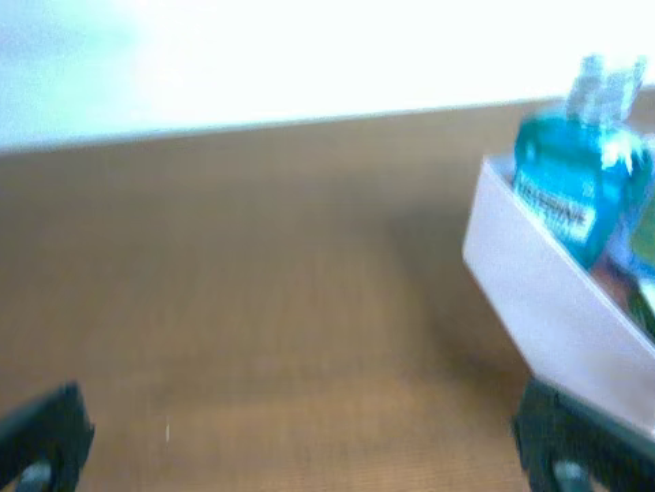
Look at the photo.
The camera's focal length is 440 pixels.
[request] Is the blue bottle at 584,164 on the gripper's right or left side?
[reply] right
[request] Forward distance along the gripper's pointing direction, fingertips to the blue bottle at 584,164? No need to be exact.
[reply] 18 cm
